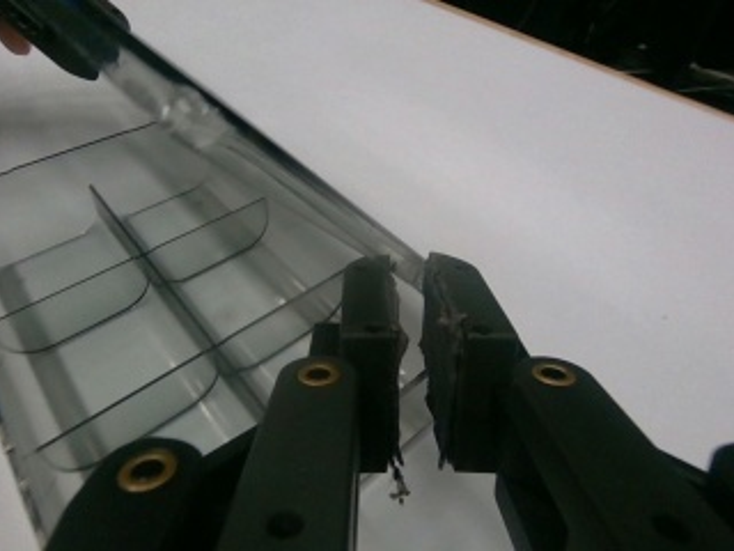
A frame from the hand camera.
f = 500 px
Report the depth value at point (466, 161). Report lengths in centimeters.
Around 30.5 cm.
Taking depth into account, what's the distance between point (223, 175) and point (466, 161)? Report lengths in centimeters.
Somewhere around 14.5 cm.
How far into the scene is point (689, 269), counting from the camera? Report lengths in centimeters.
24.9 cm, roughly.
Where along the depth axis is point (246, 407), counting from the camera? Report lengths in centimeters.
Depth: 18.5 cm.
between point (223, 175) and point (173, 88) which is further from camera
I think point (223, 175).
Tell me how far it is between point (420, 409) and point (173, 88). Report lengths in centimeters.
Estimated: 15.5 cm.
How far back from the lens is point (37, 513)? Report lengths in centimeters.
Maybe 15.6 cm.
